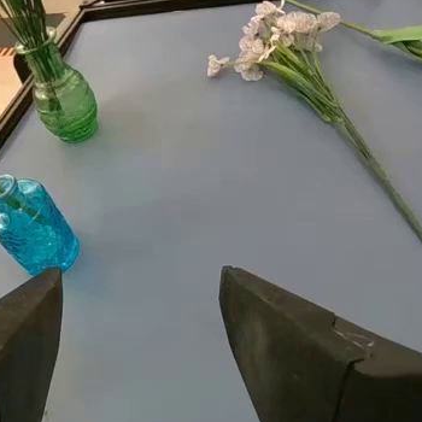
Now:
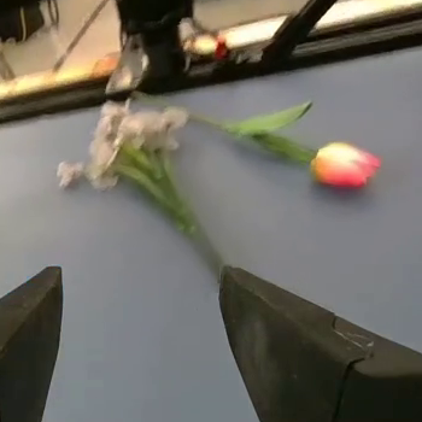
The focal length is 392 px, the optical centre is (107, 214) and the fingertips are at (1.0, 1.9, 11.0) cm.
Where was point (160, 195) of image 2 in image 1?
[311, 91]
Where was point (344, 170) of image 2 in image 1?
out of view
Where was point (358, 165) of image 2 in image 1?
out of view
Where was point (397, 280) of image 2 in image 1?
out of view
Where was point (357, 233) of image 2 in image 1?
out of view
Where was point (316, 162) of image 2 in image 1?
out of view
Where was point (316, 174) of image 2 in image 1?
out of view
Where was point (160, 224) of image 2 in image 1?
[307, 117]
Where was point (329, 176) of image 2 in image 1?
out of view
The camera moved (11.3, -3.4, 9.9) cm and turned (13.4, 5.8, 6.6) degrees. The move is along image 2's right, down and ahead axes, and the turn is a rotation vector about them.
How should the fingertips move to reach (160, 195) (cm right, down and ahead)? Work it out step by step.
In image 1: (311, 91)
Lens distortion: small
Corrected for the turn = (311, 91) rotated by (-13.4, -5.8, -6.6) degrees = (246, 171)
Parallax in x = 246 - 160 = 86 px
Pixels from centre = 246 - 107 = 139 px
Depth = (focal length × move right - pixels from centre × move ahead) / parallax = (392 × 11.3 - 139 × 9.9) / 86 = (4429.6 - 1376.1) / 86 = 3053.5 / 86 = 35.5 cm
Right of the camera = (x - centre x) × depth / focal length = (160 - 107) × 35.5 / 392 = 4.8 cm
Down from the camera = (y - centre y) × depth / focal length = (195 - 214) × 35.5 / 392 = -1.7 cm
Offset = (right, down, depth) - fingertips = (4.8, -1.7, 35.5) - (1.0, 1.9, 11.0) = (3.8, -3.6, 24.5) cm
Would the fingertips close on that exact spot? no
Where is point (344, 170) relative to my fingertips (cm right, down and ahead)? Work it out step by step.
In image 1: out of view, so can't triangulate
Depth ≈ 29.9 cm
Right of the camera ≈ 18.3 cm
Down from the camera ≈ -3.4 cm
Offset = (right, down, depth) - fingertips = (18.3, -3.4, 29.9) - (1.0, 1.9, 11.0) = (17.3, -5.3, 18.9) cm
Would the fingertips close on that exact spot? no
